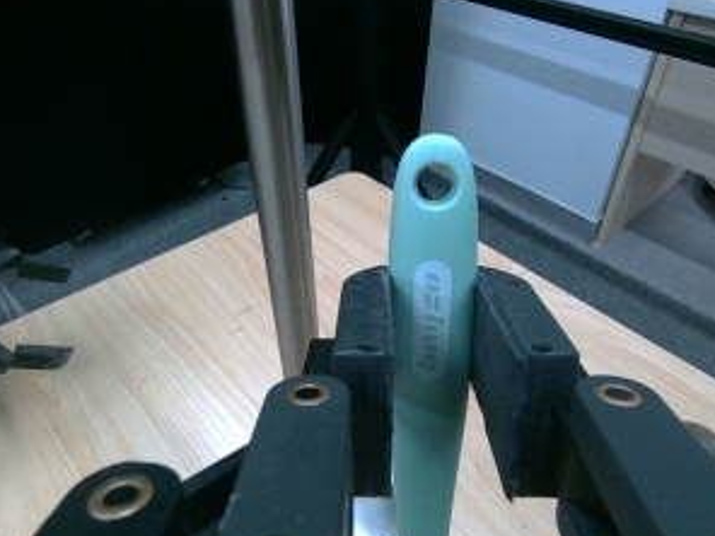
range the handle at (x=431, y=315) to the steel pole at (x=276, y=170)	3.5 inches
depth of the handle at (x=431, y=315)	4.0 inches
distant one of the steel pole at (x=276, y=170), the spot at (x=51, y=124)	the spot at (x=51, y=124)
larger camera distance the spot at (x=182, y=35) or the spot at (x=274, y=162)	the spot at (x=182, y=35)
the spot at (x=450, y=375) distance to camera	4.3 inches
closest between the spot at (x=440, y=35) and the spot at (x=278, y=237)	the spot at (x=278, y=237)
